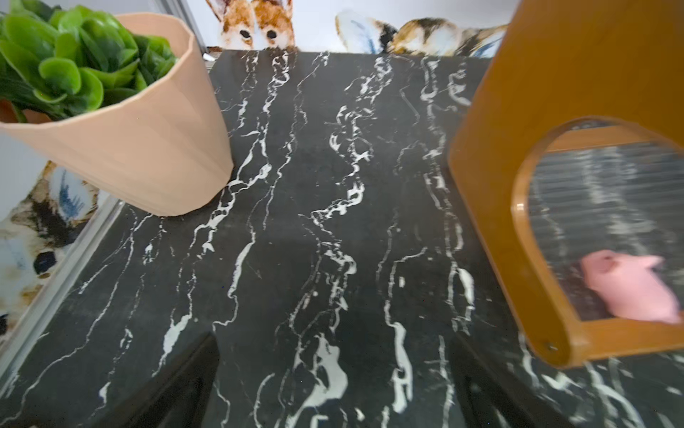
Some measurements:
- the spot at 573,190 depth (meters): 0.239
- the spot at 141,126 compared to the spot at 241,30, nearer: spot at 141,126
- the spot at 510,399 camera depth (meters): 0.066
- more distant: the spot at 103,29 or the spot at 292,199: spot at 292,199
